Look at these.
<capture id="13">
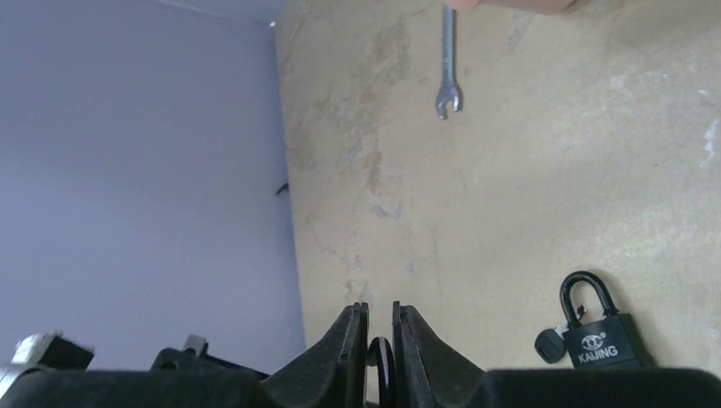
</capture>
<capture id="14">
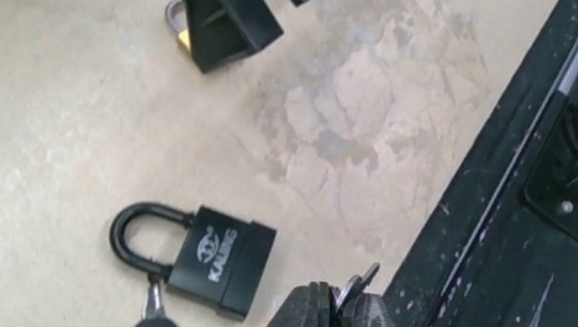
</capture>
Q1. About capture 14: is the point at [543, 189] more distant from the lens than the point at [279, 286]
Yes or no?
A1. Yes.

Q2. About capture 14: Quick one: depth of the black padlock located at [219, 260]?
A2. Approximately 356 mm.

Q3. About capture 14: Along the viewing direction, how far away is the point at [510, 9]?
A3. Approximately 558 mm.

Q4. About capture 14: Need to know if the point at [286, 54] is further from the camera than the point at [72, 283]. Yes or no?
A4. Yes.

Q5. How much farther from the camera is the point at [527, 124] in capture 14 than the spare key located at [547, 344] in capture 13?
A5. 136 mm.

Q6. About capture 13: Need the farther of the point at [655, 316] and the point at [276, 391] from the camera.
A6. The point at [655, 316].

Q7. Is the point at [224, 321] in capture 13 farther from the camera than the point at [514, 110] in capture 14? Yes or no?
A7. Yes.

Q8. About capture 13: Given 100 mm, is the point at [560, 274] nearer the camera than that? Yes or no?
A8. No.

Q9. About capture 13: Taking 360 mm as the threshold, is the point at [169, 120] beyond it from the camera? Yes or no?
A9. Yes.

